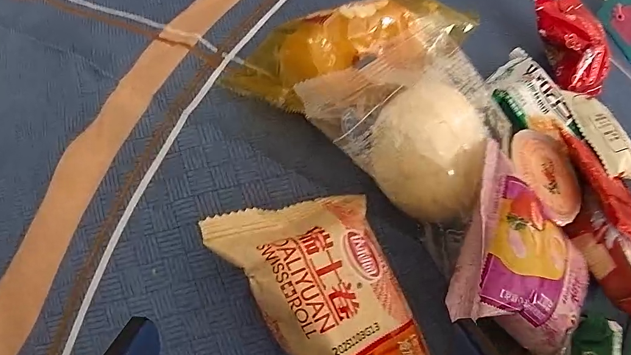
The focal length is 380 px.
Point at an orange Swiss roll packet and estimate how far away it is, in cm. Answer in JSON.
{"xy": [338, 318], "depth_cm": 11.4}
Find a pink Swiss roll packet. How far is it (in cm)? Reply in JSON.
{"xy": [520, 269], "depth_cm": 11.1}
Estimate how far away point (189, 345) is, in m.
0.14
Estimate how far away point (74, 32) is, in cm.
17.5
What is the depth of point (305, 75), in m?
0.14
